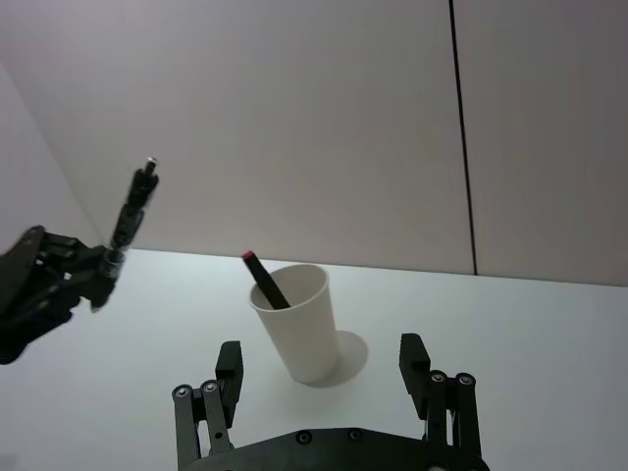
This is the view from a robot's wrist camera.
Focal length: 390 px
The pen holder near (296,329) — depth in millimetres? A rough figure will do. Say it as you would aloud.
three hundred ninety millimetres

Pixel (549,401) — depth in millimetres? A rough figure will do. Say it as you would aloud.
three hundred forty-nine millimetres

Pixel (129,410) — depth in millimetres? A rough figure will do. Say it as you would aloud.
four hundred eighty-six millimetres

Pixel (230,255) — depth in millimetres? A rough figure will do. Say it as you would aloud.
seven hundred ninety-four millimetres

